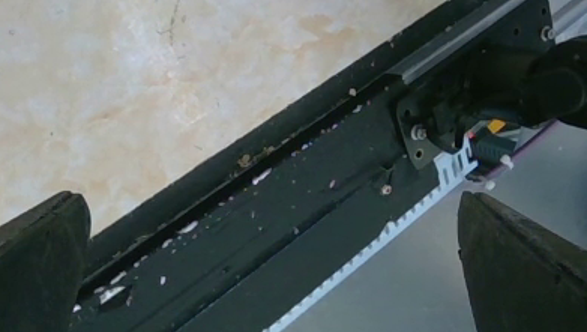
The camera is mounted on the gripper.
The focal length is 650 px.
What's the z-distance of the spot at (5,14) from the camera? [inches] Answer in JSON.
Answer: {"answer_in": 13.2}
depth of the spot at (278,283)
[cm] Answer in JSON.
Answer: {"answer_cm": 50.0}
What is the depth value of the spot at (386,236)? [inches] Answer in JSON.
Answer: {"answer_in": 21.9}
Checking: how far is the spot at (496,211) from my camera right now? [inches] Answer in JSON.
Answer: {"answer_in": 5.1}
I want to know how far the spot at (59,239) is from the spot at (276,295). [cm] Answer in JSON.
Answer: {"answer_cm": 38.5}
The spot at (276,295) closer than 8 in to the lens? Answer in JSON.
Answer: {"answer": false}
